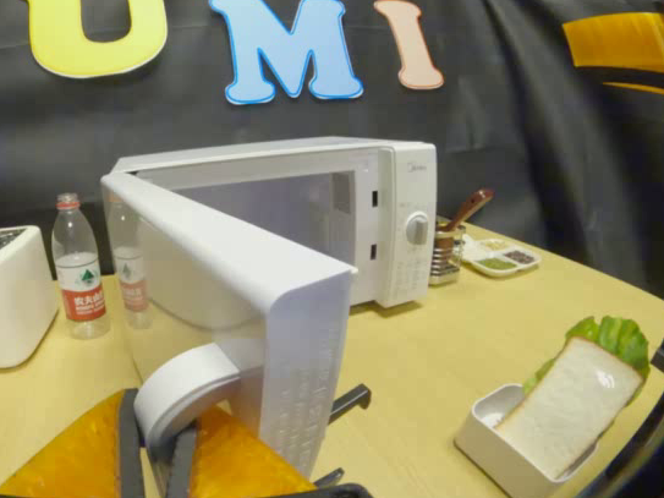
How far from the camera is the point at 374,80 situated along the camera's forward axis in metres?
0.951

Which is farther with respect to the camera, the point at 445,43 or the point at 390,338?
the point at 445,43

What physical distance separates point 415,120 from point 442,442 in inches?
36.00

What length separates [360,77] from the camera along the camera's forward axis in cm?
92.8

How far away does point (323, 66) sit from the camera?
2.861 feet

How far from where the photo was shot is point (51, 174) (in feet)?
1.991

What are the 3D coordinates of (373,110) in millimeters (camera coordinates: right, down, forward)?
(133, -388, 964)

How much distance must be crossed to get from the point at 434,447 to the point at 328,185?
436mm

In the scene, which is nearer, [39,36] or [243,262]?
[243,262]

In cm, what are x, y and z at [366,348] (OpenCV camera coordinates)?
(5.5, 14.7, 51.8)

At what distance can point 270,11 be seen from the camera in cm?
77.7

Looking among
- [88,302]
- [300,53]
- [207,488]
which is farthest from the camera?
[300,53]

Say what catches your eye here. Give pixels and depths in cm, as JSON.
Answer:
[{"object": "door handle", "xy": [185, 383], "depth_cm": 11.1}]

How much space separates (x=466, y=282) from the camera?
2.403 feet

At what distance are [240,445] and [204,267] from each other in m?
0.068

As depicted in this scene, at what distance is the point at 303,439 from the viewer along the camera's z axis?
0.131 metres

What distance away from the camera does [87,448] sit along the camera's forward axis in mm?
84

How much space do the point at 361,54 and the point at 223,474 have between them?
104.8 centimetres
